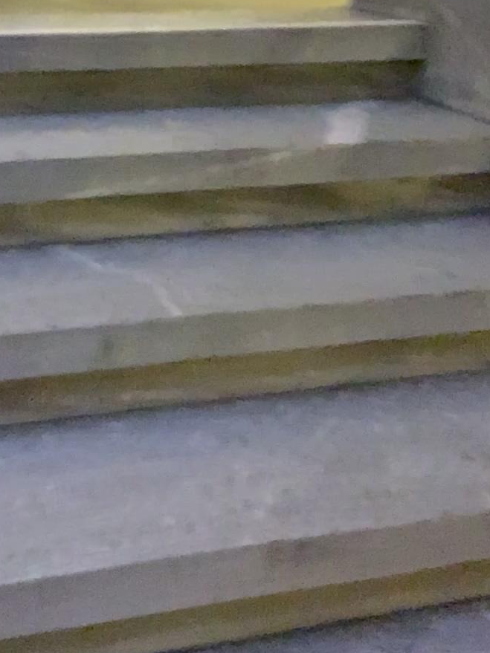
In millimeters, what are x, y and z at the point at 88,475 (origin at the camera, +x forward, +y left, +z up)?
(1503, 194, -182)

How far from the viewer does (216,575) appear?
139 centimetres

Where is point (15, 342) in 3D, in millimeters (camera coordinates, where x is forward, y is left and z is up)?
(1558, 298, -20)

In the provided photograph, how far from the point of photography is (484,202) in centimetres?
213

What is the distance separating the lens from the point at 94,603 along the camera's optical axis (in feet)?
4.40

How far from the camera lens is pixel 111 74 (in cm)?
214

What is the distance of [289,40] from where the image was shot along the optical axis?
2.23m

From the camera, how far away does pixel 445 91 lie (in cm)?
223

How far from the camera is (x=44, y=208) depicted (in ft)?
6.12

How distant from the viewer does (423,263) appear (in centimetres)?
185

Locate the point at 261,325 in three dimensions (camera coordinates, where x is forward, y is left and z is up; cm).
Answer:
(168, -2, 0)

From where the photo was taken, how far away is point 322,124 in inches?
80.7

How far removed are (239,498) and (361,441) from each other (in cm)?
23
